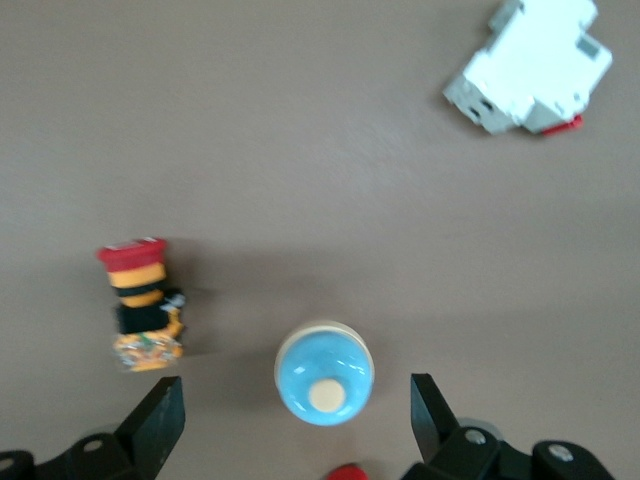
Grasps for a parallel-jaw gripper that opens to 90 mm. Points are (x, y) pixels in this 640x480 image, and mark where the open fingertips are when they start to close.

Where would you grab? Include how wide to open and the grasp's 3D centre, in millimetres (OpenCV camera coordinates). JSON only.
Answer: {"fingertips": [[259, 374], [387, 360]], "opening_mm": 84, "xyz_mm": [1, 82, 251]}

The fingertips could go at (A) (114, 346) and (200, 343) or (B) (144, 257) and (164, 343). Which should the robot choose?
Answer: A

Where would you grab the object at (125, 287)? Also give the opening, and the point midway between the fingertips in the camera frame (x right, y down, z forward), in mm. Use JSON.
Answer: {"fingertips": [[110, 307], [198, 294]], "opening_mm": 57, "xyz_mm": [-107, 38, 246]}

